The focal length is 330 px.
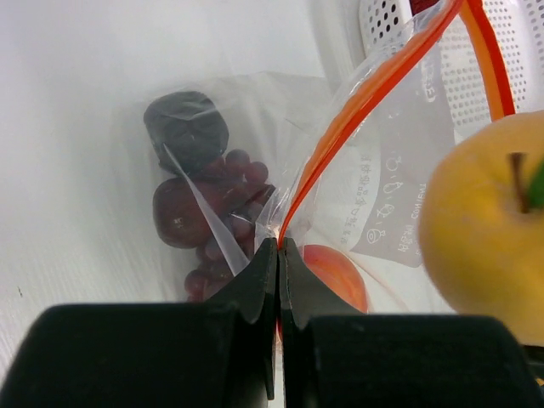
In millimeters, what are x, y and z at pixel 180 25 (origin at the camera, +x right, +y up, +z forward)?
(-84, 157, 289)

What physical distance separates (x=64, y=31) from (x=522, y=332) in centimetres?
32.9

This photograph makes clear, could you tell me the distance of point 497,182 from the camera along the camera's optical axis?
0.093 metres

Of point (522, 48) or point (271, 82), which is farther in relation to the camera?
point (522, 48)

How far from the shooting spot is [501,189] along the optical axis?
0.301 ft

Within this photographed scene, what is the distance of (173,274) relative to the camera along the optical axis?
27.4cm

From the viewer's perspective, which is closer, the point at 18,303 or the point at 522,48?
the point at 18,303

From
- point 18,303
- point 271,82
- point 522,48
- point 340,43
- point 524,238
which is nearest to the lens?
point 524,238

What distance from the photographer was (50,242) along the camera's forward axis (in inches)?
9.51

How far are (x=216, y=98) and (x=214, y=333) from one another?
0.289 meters

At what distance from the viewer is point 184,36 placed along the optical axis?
29.0 centimetres

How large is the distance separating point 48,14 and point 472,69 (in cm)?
47.2

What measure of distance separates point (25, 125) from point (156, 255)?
0.134 m

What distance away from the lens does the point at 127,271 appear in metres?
0.261

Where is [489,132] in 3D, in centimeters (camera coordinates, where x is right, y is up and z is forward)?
(6.7, 2.3, 10.4)

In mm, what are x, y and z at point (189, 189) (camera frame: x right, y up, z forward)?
(-71, 12, 272)

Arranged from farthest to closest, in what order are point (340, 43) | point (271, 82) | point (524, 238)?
1. point (340, 43)
2. point (271, 82)
3. point (524, 238)

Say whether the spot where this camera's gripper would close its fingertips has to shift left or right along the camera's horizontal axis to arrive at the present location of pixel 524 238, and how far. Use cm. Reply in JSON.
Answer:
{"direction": "right", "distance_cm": 6.4}

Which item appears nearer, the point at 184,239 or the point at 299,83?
the point at 184,239

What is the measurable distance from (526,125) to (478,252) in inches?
1.61

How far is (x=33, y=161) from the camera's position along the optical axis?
0.240m

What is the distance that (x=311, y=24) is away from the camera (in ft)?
1.125

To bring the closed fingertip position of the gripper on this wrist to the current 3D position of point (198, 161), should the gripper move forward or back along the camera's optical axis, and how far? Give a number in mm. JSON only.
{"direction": "forward", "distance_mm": 131}

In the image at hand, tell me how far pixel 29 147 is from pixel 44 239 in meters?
0.068

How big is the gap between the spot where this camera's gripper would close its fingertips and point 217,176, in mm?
149

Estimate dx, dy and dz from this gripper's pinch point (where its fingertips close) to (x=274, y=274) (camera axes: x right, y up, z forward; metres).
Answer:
(-0.001, -0.002, -0.046)

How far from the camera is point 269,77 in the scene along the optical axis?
0.320m
